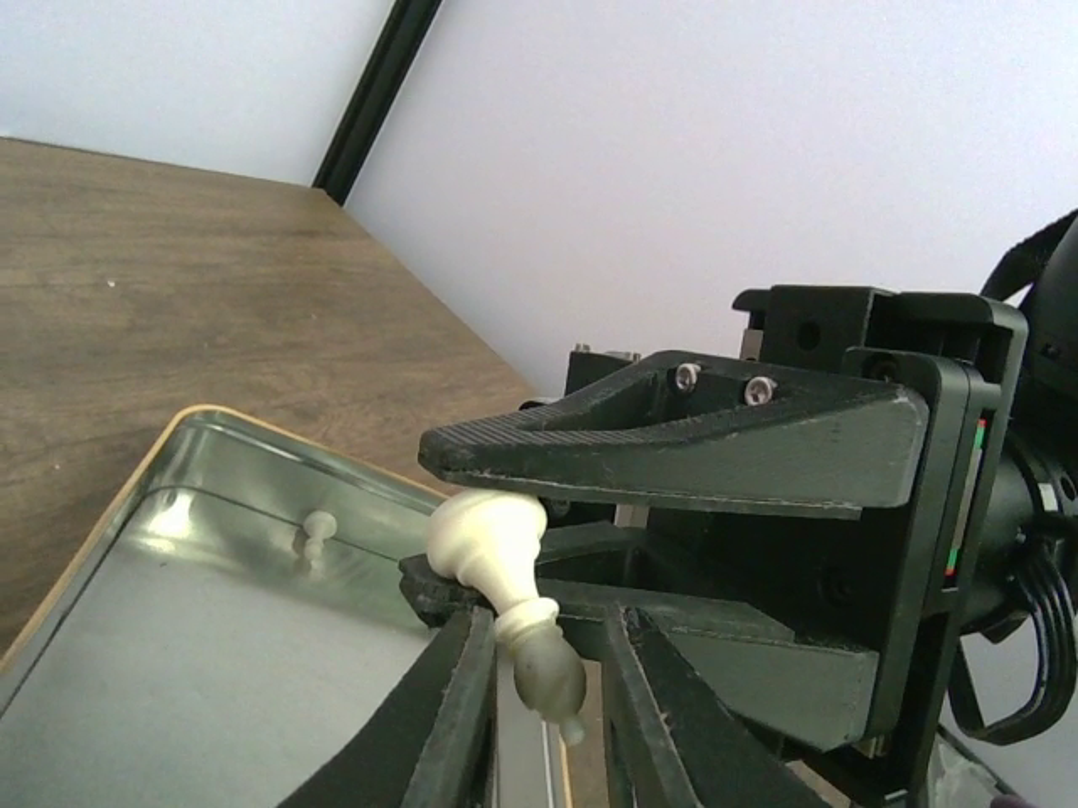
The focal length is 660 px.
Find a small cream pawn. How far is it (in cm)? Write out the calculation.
Position in the image: (484, 534)
Endpoints: (475, 490), (528, 706)
Size in pixels = √((528 - 475)² + (706 - 490)²) = 222 px
Physical size ≈ 3.1 cm
Distance from the camera = focal length × physical size / size in pixels = 660 × 3.1 / 222 = 9.2 cm
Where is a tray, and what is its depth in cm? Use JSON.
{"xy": [196, 665], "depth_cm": 25.4}
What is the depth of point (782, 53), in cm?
52.7
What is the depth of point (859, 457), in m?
0.11
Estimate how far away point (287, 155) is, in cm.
69.4
